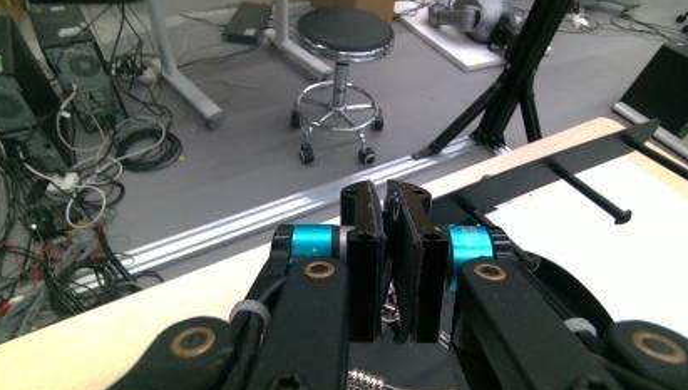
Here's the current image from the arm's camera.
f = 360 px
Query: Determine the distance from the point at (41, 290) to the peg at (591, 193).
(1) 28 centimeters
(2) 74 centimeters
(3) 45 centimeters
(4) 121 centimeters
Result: 4
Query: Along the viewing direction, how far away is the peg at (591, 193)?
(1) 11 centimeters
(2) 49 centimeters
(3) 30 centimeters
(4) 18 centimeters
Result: 4
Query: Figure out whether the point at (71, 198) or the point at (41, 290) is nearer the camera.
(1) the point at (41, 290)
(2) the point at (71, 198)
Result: 1
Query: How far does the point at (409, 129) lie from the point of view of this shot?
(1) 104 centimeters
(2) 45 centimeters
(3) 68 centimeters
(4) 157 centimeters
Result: 4
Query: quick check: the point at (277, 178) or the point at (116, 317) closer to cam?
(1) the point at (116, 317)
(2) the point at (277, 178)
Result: 1
